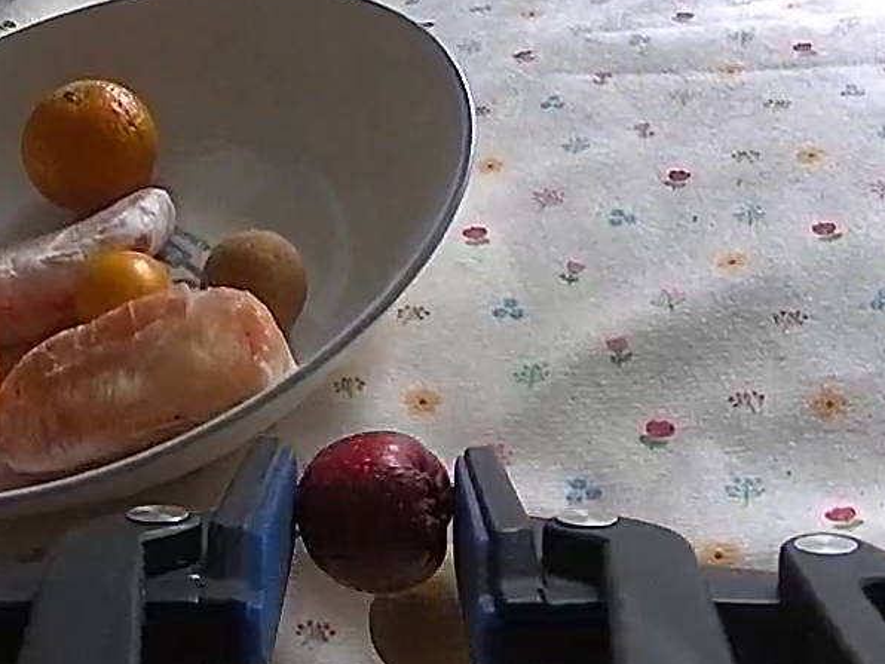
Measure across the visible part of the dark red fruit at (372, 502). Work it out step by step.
Real span ≈ 2.0 cm
Opposite edges: (372, 431), (372, 593)
Span in the image = 593 − 431 = 162 px
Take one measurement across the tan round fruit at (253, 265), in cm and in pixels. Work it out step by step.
Real span ≈ 2.4 cm
Opposite edges: (215, 245), (306, 295)
Span in the image = √((306 − 215)² + (295 − 245)²) = 104 px
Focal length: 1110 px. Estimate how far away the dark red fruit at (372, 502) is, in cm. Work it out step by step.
Distance = focal length × real span ÷ span in the image = 1110 × 2.0 ÷ 162 = 13.7 cm
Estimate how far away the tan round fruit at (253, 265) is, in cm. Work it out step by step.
Distance = focal length × real span ÷ span in the image = 1110 × 2.4 ÷ 104 = 25.6 cm
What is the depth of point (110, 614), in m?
0.079
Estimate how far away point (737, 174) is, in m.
0.279
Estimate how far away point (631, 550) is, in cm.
9.3
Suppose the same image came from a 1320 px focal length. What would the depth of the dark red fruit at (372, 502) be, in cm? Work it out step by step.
Distance = focal length × real span ÷ span in the image = 1320 × 2.0 ÷ 162 = 16.3 cm
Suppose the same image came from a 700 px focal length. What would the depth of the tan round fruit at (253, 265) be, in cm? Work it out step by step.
Distance = focal length × real span ÷ span in the image = 700 × 2.4 ÷ 104 = 16.2 cm
